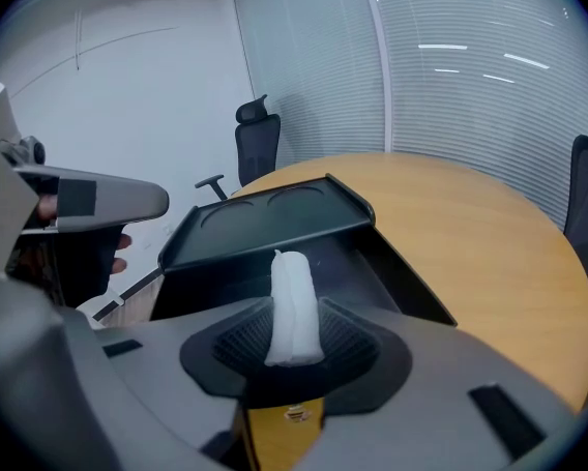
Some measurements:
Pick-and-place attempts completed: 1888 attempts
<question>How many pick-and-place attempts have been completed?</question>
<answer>A total of 1888 attempts have been completed.</answer>
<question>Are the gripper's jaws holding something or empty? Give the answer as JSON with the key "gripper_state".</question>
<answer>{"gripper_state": "holding something"}</answer>
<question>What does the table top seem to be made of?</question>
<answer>Wood or wood-look laminate</answer>
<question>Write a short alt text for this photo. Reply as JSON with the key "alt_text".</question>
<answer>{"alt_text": "A gripper holding a white, soft-looking roll over a black container on a wooden-topped table in an office"}</answer>
<question>How much distance lies between the open box at column 364, row 271 and point column 404, row 288, point to point, in millimeters? Roughly is fine. Leave out the unit.</question>
<answer>57</answer>
